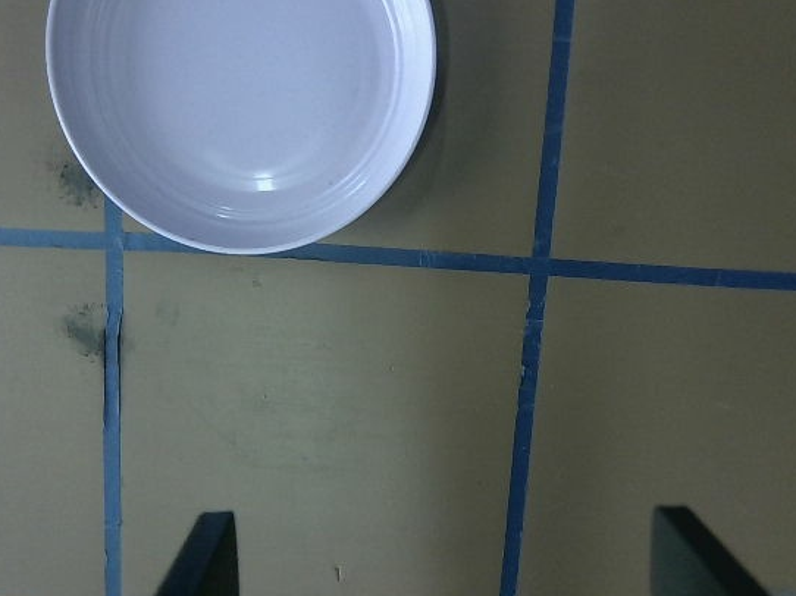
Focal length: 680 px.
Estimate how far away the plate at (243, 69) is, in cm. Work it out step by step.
True size ≈ 19.6 cm
Edge pixels: (52, 90), (432, 90)
Size in the image = 432 - 52 = 380 px
Depth = focal length * true size / size in the image = 680 * 19.6 / 380 = 35.1 cm
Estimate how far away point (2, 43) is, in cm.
37.3
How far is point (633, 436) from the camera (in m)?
0.391
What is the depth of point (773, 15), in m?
0.353
